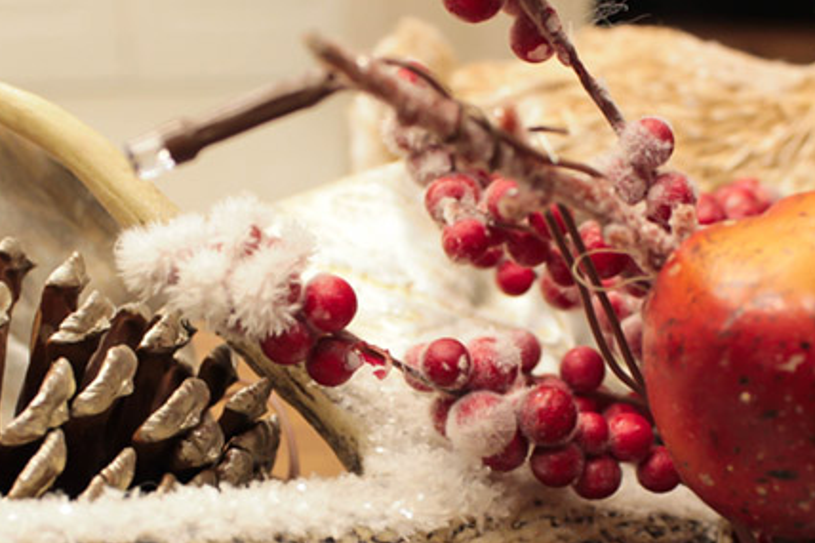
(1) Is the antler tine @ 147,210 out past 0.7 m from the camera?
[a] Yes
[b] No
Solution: b
